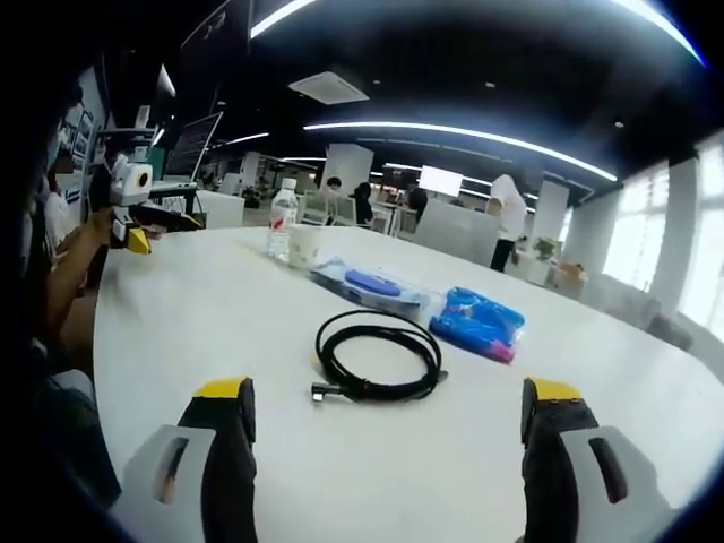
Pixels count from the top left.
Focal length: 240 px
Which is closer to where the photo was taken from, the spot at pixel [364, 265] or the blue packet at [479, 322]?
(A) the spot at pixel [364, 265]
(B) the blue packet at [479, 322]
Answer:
B
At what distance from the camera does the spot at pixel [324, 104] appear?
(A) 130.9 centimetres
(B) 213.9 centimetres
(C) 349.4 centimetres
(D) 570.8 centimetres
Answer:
C
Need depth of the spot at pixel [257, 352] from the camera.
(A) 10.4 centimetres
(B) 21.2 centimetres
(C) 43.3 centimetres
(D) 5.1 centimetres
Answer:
B
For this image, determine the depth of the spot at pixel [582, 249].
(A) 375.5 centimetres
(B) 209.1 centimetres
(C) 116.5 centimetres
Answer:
A
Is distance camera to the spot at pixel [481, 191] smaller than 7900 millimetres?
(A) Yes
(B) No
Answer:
A
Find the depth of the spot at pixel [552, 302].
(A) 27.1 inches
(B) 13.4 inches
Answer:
A
